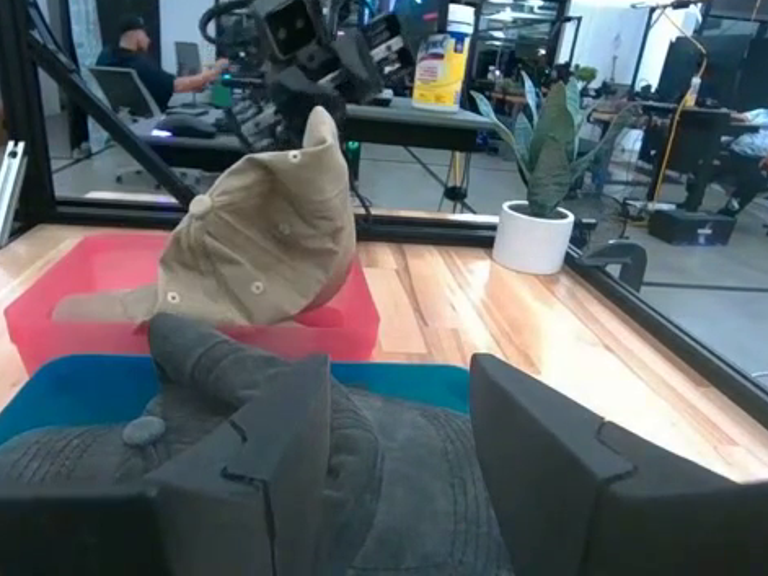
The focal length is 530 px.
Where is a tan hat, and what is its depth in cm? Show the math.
Position in the image: (258, 252)
Endpoints: (189, 212), (276, 322)
Size in pixels = √((276 - 189)² + (322 - 212)²) = 140 px
Actual size ≈ 9.3 cm
Depth = focal length · actual size / size in pixels = 530 · 9.3 / 140 = 35.2 cm
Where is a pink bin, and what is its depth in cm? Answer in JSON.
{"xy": [110, 263], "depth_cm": 49.2}
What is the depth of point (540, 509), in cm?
7.4
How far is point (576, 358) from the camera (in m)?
0.508
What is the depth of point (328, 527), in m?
0.202
